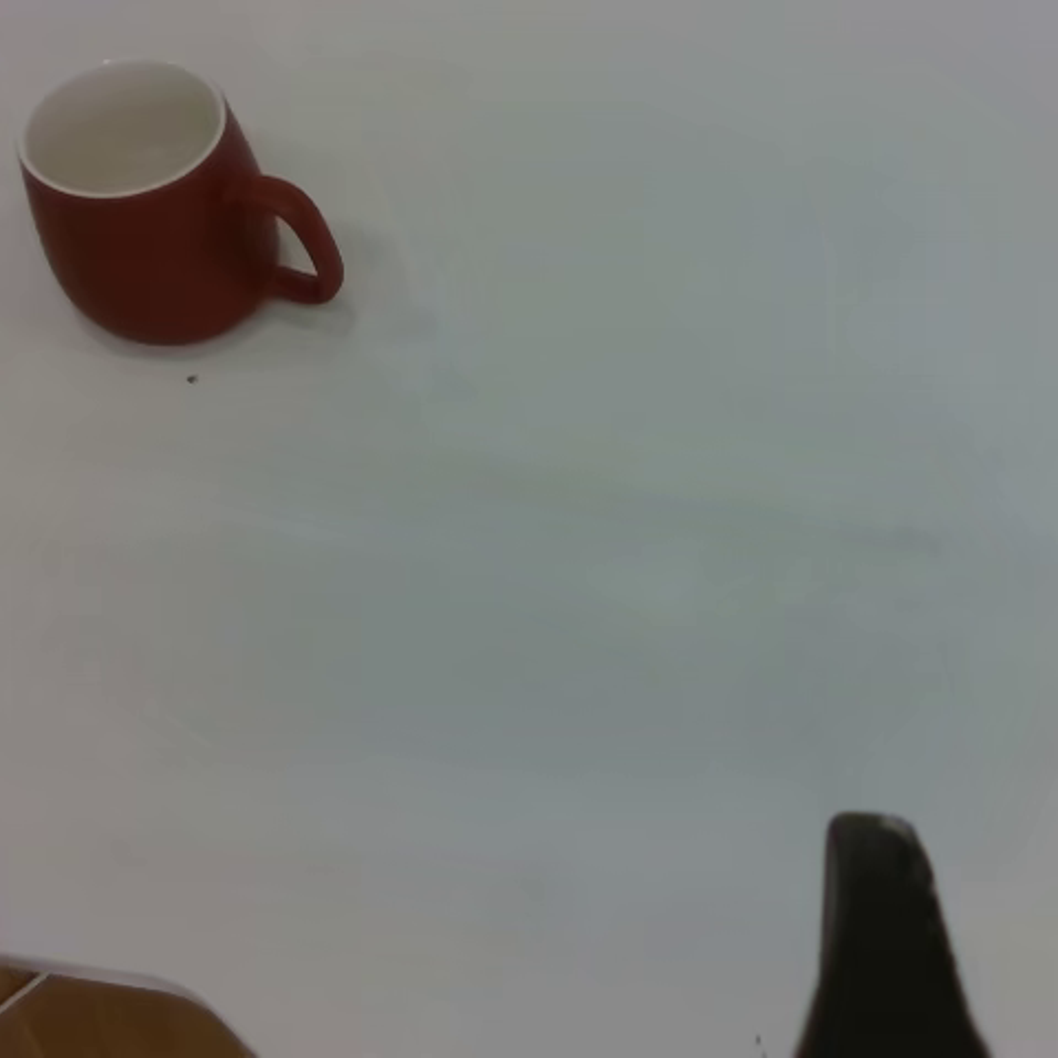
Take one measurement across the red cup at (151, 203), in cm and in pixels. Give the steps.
Real size ≈ 8.9 cm
Edge pixels: (41, 239), (259, 169)
Size in pixels = √((259 - 41)² + (239 - 169)²) = 229 px
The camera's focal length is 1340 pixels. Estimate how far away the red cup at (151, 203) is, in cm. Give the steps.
Depth = focal length · real size / size in pixels = 1340 · 8.9 / 229 = 52.1 cm
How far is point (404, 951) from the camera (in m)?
0.456
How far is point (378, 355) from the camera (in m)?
0.587
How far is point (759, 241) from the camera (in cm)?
62.5
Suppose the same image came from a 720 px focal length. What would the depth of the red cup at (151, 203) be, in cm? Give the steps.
Depth = focal length · real size / size in pixels = 720 · 8.9 / 229 = 28.0 cm
